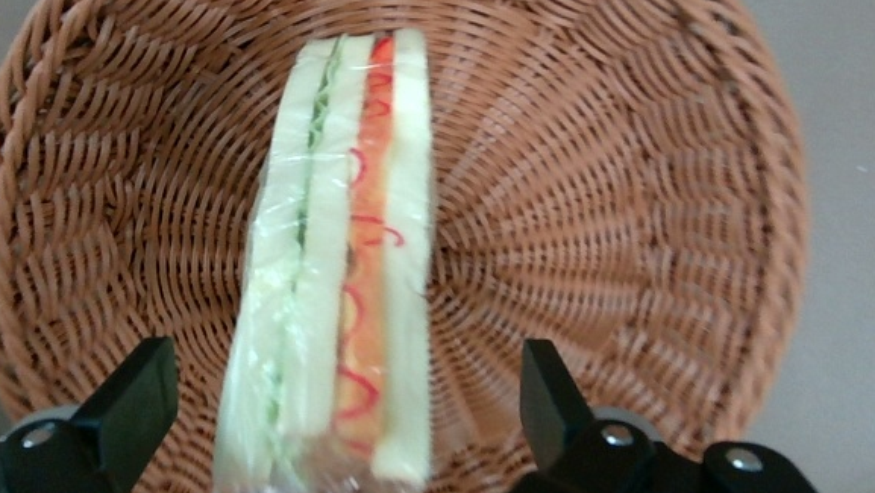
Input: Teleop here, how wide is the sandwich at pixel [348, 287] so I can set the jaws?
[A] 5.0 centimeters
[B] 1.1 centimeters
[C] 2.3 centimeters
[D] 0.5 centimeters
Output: A
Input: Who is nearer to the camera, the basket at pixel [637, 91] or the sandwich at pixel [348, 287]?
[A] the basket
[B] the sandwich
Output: B
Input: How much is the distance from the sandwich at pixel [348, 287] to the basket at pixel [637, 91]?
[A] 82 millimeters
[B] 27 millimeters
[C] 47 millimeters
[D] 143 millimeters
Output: D
